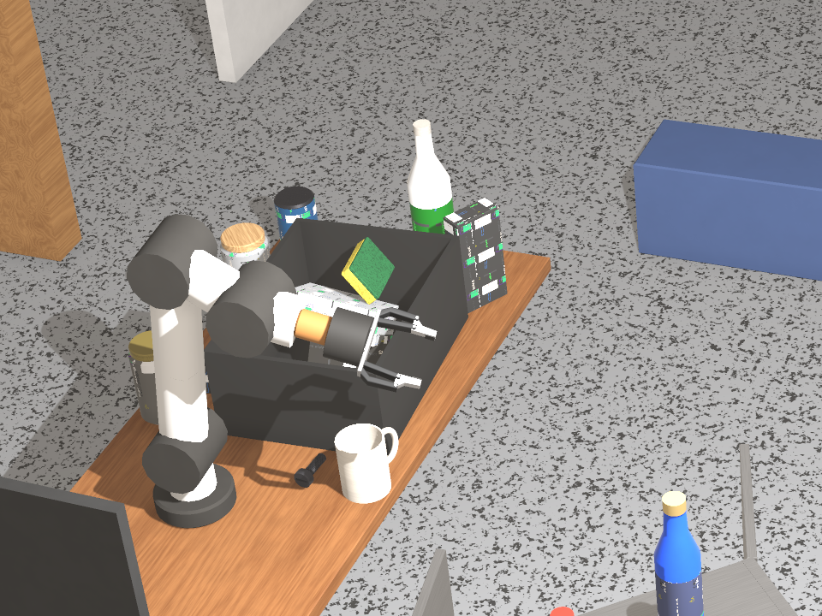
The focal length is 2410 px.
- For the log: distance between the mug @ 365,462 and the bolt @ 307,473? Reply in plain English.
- That's roughly 12 centimetres.
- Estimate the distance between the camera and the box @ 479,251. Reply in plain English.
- 415 centimetres.
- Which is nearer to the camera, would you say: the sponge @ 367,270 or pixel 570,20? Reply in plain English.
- Pretty sure it's the sponge @ 367,270.
